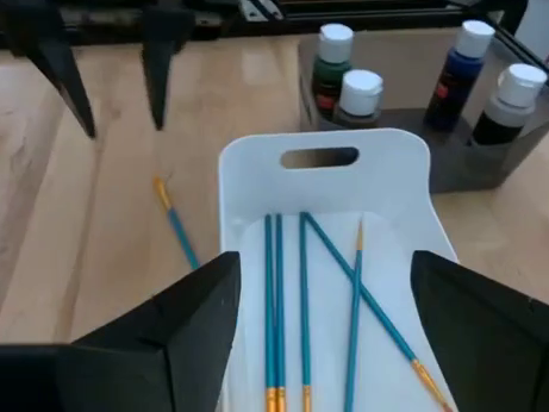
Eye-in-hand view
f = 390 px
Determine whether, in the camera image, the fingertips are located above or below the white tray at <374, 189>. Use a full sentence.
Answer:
The fingertips appear below the white tray at <374, 189> in the camera image.
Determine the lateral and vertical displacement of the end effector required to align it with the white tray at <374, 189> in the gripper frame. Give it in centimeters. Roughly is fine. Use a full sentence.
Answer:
The in-plane displacement from the gripper axis to the white tray at <374, 189> amounts to 6 centimeters right and 4 centimeters down.
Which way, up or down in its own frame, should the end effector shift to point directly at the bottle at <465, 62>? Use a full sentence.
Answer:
In the gripper's frame, pointing straight at the bottle at <465, 62> requires the gripper to move up.
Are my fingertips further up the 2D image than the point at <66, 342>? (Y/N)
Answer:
Y.
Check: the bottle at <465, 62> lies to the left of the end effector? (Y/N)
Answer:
N
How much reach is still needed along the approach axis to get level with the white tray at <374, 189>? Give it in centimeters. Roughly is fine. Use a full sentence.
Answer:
The fingertips would draw level with the white tray at <374, 189> after a forward move of 19 centimeters.
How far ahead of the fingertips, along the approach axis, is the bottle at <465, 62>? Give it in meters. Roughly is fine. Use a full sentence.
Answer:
The along-axis distance from the fingertips to the bottle at <465, 62> works out to 0.27 meters.
